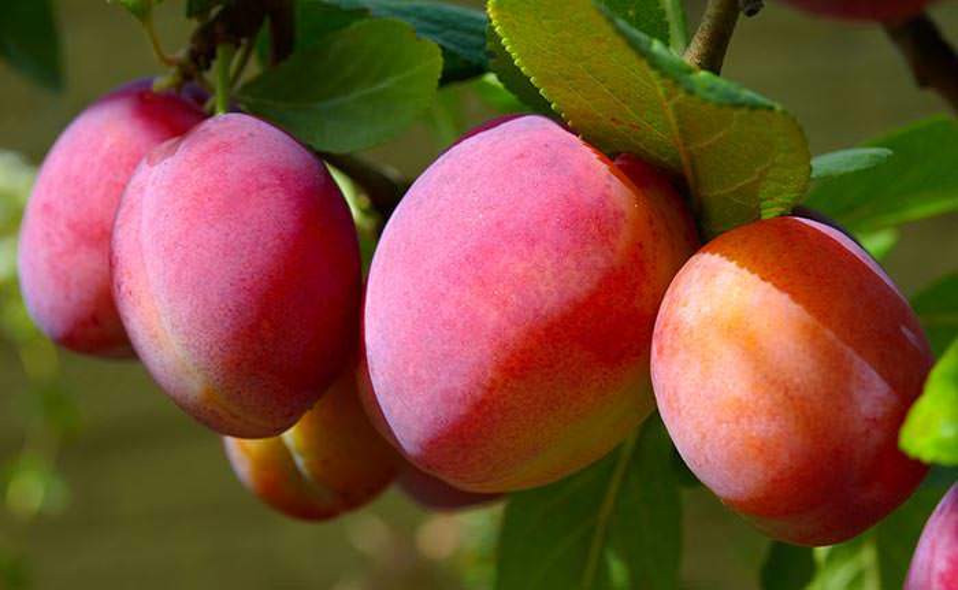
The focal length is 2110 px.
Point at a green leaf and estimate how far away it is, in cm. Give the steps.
Location: (349, 88)
Opposite edges: (248, 110), (439, 63)
Size in the image = √((439 − 248)² + (110 − 63)²) = 197 px
True size ≈ 2.9 cm
Distance = focal length × true size ÷ size in the image = 2110 × 2.9 ÷ 197 = 31.1 cm
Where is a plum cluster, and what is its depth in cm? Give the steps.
Location: (472, 316)
Opposite edges: (28, 234), (910, 399)
Size in the image = √((910 − 28)² + (399 − 234)²) = 897 px
True size ≈ 11.2 cm
Distance = focal length × true size ÷ size in the image = 2110 × 11.2 ÷ 897 = 26.3 cm
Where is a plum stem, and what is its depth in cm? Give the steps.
Location: (223, 77)
Opposite edges: (221, 114), (226, 43)
Size in the image = √((226 − 221)² + (114 − 43)²) = 71 px
True size ≈ 1.0 cm
Distance = focal length × true size ÷ size in the image = 2110 × 1.0 ÷ 71 = 29.7 cm
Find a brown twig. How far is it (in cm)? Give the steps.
Location: (372, 181)
Opposite edges: (320, 154), (401, 199)
Size in the image = √((401 − 320)² + (199 − 154)²) = 93 px
True size ≈ 1.4 cm
Distance = focal length × true size ÷ size in the image = 2110 × 1.4 ÷ 93 = 31.8 cm
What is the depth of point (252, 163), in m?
0.28
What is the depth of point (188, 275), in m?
0.28
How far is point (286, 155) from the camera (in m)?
0.28
